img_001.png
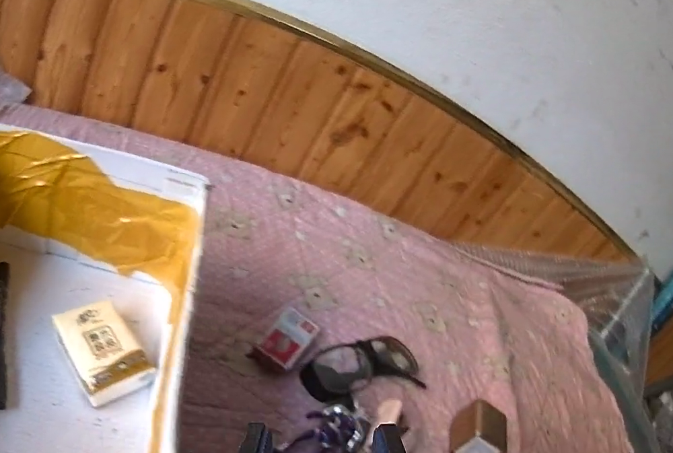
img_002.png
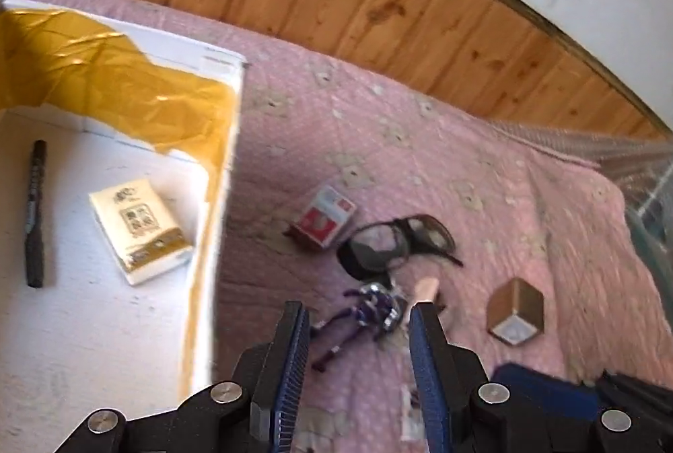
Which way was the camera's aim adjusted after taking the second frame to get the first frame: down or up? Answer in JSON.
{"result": "up"}
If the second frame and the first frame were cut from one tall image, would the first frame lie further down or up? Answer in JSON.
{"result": "up"}
